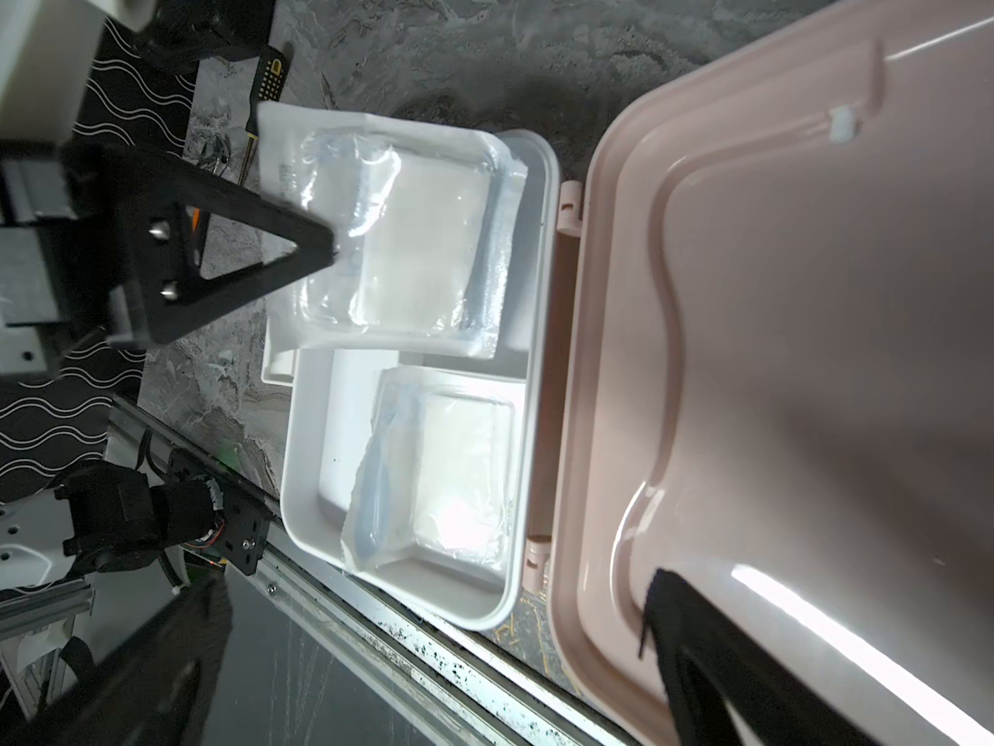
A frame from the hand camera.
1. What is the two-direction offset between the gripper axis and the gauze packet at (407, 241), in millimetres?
18 mm to the left and 45 mm up.
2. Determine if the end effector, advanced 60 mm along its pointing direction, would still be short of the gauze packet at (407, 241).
Yes.
